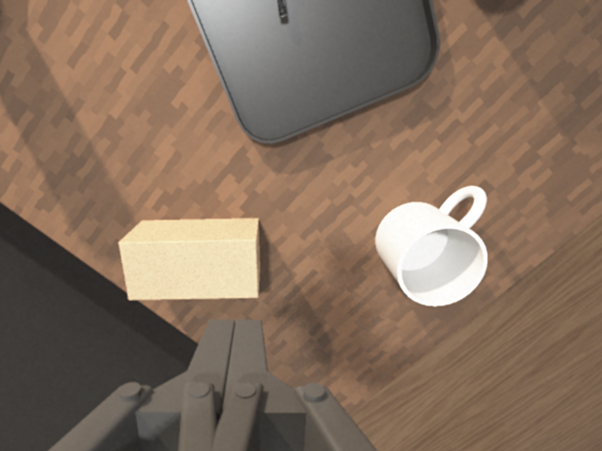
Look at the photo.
Horizontal and vertical move so the jaws point at point (411, 164)? I need it in centimeters. Positive means right and up.
=> [16.1, 0.9]
Advance the TCP 64 centimetres along its approach direction: would it remain short of point (44, 206)? (Y/N)
=> N.
which one closer to gripper, the box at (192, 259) or the mug?
=> box
